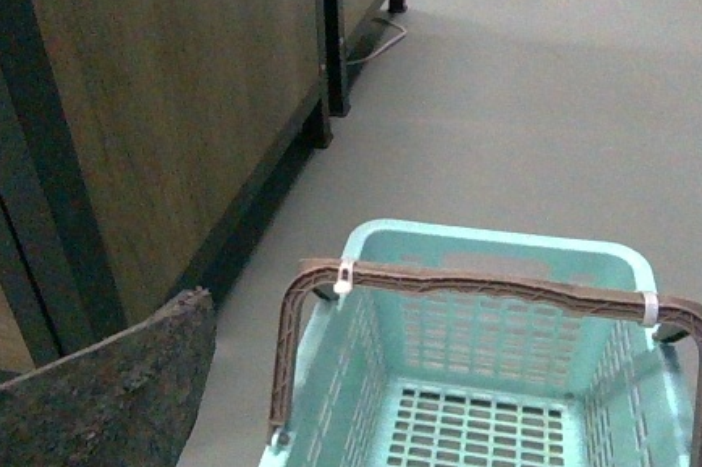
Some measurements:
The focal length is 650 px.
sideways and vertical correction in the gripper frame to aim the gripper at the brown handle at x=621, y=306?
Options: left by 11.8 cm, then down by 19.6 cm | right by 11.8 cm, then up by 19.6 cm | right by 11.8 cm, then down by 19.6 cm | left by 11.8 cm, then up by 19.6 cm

right by 11.8 cm, then down by 19.6 cm

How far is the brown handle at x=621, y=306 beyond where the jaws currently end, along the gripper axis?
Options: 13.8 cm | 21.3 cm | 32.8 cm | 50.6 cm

21.3 cm

